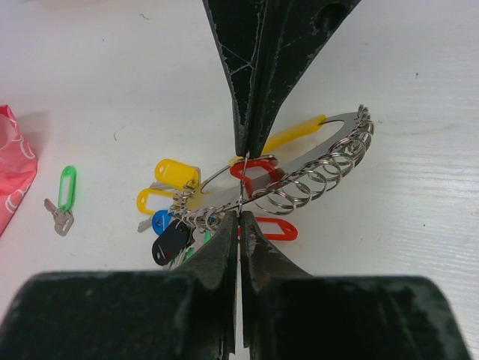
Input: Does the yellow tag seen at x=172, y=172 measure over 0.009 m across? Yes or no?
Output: Yes.
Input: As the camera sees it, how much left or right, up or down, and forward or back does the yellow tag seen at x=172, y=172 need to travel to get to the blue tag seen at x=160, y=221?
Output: Left by 0.008 m, down by 0.041 m, back by 0.008 m.
